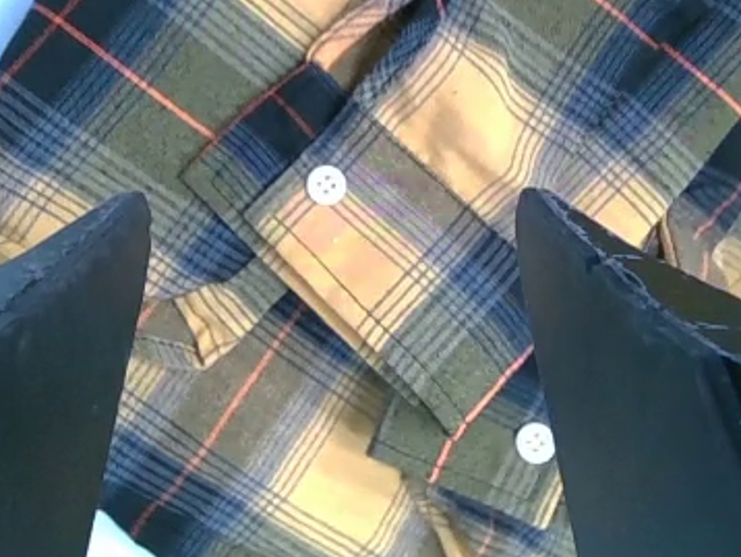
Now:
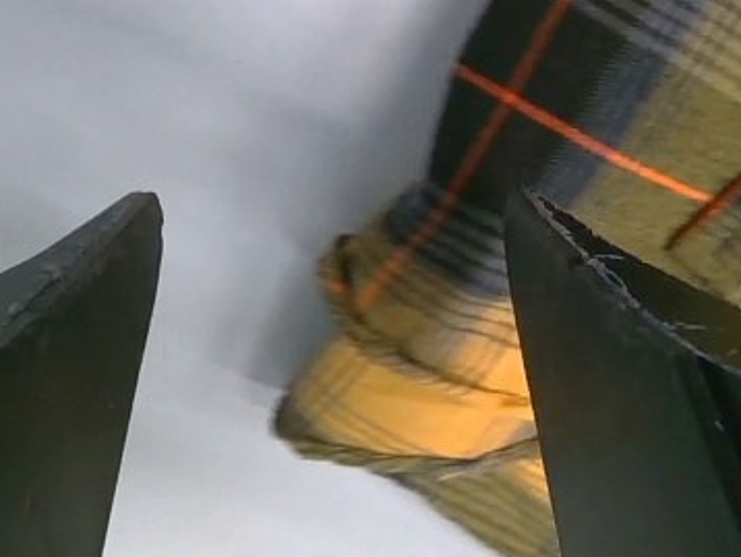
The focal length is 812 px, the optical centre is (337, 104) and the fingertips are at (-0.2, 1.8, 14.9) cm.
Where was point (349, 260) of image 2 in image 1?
out of view
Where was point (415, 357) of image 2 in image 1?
out of view
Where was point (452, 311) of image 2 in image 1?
[1, 171]
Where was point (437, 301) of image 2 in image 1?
out of view
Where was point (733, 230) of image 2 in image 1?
[222, 163]
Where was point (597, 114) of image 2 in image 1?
[118, 43]
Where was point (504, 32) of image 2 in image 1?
out of view
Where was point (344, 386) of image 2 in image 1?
out of view
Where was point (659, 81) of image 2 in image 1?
[162, 28]
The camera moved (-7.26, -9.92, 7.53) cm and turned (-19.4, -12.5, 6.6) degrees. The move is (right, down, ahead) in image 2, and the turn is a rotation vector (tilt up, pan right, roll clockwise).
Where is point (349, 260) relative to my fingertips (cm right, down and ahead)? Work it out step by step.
Match in image 1: out of view, so can't triangulate
Estimated depth: about 18.3 cm
Right of the camera = (x - centre x) * depth / focal length = (349 - 337) * 18.3 / 812 = 0.3 cm
Down from the camera = (y - centre y) * depth / focal length = (260 - 104) * 18.3 / 812 = 3.5 cm
From the fingertips = (right, down, depth) - fingertips = (0.3, 3.5, 18.3) - (-0.2, 1.8, 14.9) = (0.5, 1.7, 3.4) cm
Would closing now pinch that exact spot? no
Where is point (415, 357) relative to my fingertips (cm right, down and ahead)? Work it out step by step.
Match in image 1: out of view, so can't triangulate
Estimated depth: about 17.8 cm
Right of the camera = (x - centre x) * depth / focal length = (415 - 337) * 17.8 / 812 = 1.7 cm
Down from the camera = (y - centre y) * depth / focal length = (357 - 104) * 17.8 / 812 = 5.5 cm
From the fingertips = (right, down, depth) - fingertips = (1.7, 5.5, 17.8) - (-0.2, 1.8, 14.9) = (1.9, 3.7, 2.9) cm
Would closing now pinch that exact spot? no
